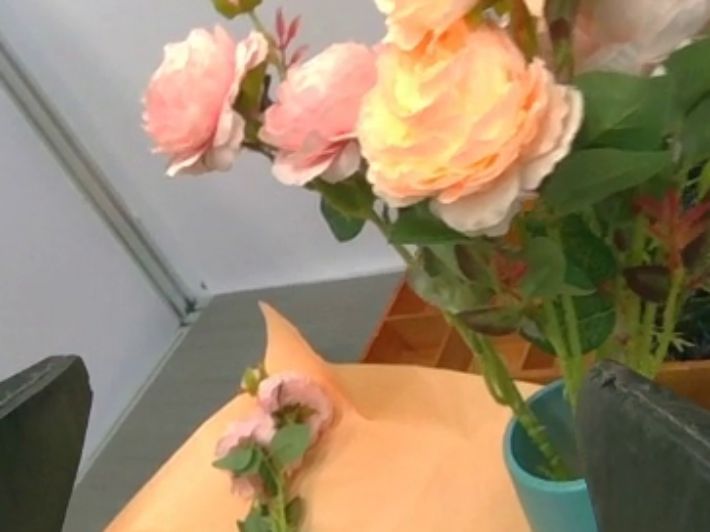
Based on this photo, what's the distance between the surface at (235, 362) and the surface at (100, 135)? My estimate is 34.1 cm.
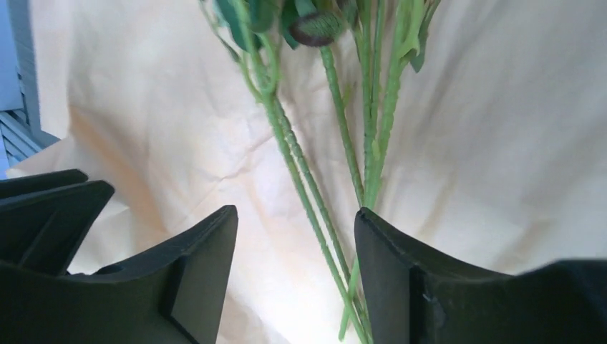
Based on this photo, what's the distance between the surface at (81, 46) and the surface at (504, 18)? My estimate is 35.5 cm.
